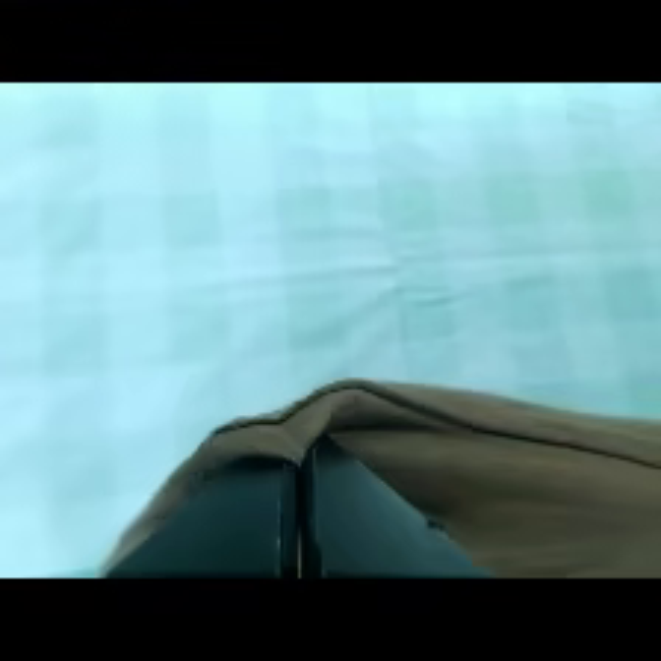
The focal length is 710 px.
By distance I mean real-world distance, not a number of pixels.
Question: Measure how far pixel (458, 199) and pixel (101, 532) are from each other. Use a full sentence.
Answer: Going straight from pixel (458, 199) to pixel (101, 532) covers 33.0cm.

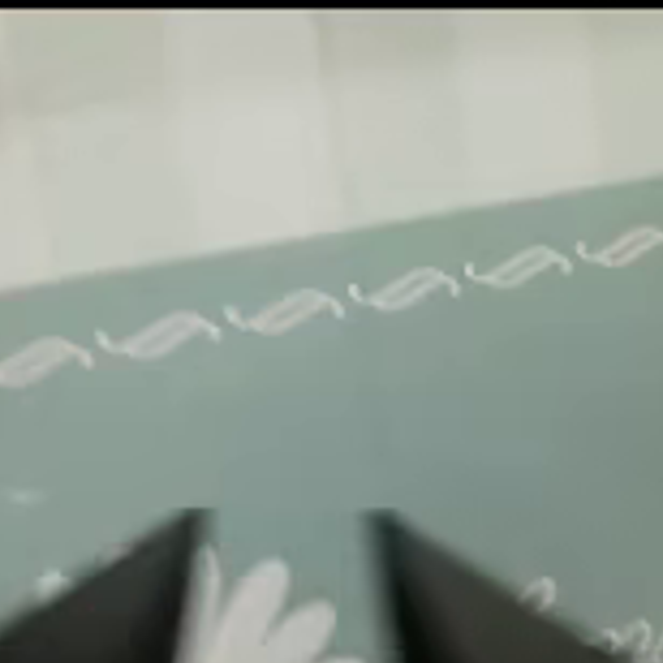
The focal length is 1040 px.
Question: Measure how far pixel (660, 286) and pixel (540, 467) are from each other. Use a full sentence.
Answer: Going straight from pixel (660, 286) to pixel (540, 467) covers 6.4cm.

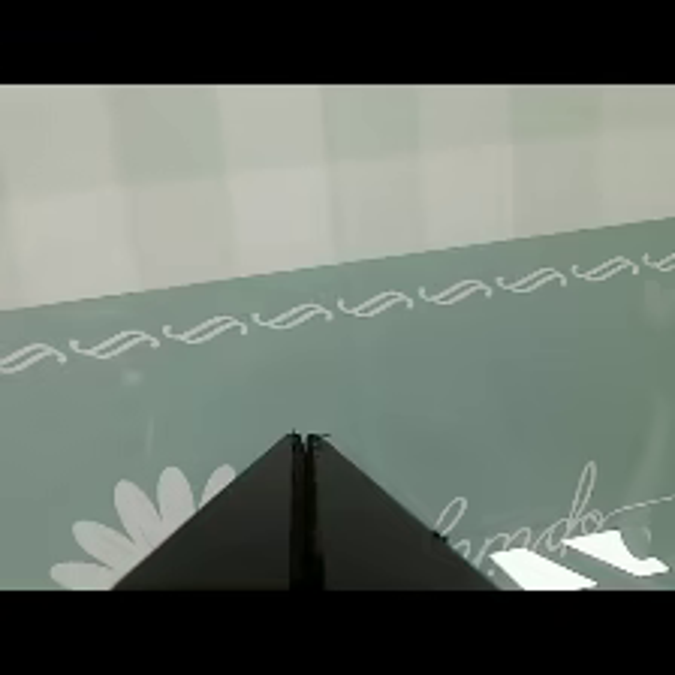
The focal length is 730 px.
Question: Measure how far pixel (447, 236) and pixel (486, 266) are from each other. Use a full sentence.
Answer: Going straight from pixel (447, 236) to pixel (486, 266) covers 2.2cm.

